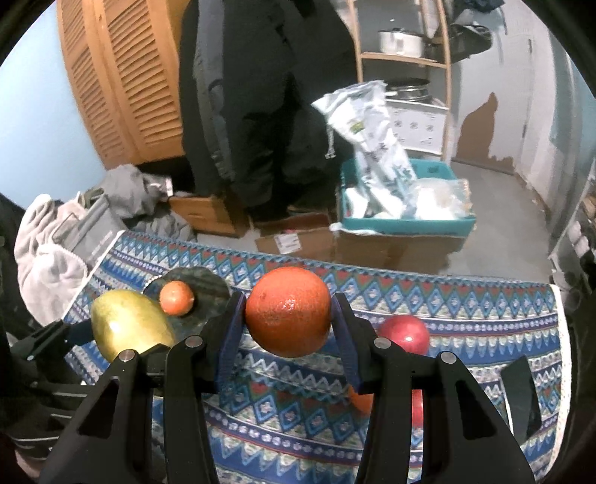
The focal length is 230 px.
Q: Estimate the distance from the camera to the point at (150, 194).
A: about 779 mm
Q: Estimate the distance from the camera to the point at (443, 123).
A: about 539 mm
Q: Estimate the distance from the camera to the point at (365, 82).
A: about 450 mm
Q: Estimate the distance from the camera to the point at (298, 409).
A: about 241 mm
